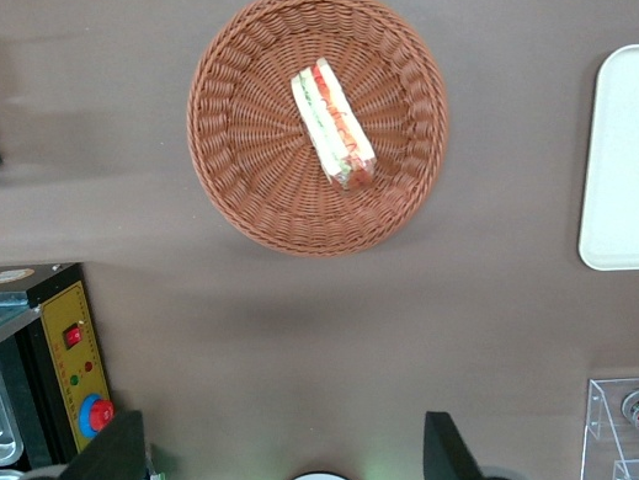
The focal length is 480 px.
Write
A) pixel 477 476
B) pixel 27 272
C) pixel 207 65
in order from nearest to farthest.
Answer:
pixel 477 476 → pixel 207 65 → pixel 27 272

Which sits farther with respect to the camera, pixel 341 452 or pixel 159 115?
pixel 341 452

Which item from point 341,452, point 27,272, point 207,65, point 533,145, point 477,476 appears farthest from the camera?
point 341,452

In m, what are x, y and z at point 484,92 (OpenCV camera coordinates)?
(0.195, -0.173, 0.570)

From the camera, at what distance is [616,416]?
25.54 inches

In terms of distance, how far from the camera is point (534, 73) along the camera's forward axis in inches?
22.08

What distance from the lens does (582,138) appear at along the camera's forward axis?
22.59 inches

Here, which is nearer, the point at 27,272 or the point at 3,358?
the point at 3,358

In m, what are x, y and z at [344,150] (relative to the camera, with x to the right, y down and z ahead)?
(0.025, -0.089, 0.483)

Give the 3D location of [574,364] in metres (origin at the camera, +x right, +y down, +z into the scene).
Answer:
(0.352, 0.173, 0.645)

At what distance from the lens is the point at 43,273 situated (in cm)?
60.4

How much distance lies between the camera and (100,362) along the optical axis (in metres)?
0.677

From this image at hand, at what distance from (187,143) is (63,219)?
0.206 m

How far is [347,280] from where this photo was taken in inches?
25.16

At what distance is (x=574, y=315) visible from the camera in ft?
2.059

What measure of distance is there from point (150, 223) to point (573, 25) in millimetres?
564

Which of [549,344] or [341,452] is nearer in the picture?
[549,344]

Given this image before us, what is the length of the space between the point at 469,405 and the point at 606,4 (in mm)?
527

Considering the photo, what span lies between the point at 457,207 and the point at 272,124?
25.2 cm

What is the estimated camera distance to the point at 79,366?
62.5cm

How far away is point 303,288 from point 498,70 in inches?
14.14

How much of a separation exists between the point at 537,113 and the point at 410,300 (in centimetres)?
27.8

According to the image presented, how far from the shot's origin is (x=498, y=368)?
25.78 inches
